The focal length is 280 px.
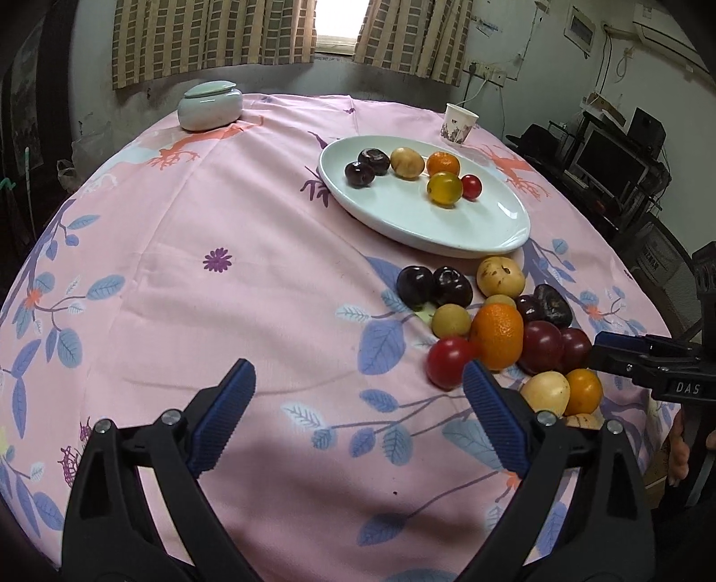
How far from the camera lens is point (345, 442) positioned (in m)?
0.129

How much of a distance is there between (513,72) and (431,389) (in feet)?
5.166

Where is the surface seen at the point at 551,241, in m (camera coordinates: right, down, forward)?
(0.262, -0.057, 0.300)

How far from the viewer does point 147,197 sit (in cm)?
24.2

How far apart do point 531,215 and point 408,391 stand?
0.346 meters

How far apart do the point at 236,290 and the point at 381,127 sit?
18.43 inches

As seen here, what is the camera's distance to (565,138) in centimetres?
101.9

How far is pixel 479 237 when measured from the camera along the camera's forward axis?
0.899 feet

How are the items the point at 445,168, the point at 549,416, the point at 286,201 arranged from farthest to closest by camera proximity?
the point at 445,168 > the point at 286,201 > the point at 549,416

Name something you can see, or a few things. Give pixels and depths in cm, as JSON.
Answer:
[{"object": "white plate", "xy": [402, 215], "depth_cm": 27.4}, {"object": "lidded white jar", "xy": [210, 106], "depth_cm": 37.6}, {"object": "orange", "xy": [497, 336], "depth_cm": 15.2}, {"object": "tan fruit", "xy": [406, 163], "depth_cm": 31.4}, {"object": "paper cup", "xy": [460, 123], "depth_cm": 46.1}, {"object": "pale yellow fruit", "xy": [499, 276], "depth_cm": 20.4}]

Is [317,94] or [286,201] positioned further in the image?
[317,94]

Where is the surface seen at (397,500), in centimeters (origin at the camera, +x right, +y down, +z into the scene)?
(2.1, 11.0, 10.7)

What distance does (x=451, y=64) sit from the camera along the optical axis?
0.813 m

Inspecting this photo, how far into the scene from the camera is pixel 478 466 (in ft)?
0.402

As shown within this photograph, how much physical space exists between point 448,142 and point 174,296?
0.556 m

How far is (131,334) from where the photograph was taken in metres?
0.143

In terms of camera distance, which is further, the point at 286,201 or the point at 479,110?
the point at 479,110

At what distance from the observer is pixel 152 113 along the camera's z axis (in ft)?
2.626
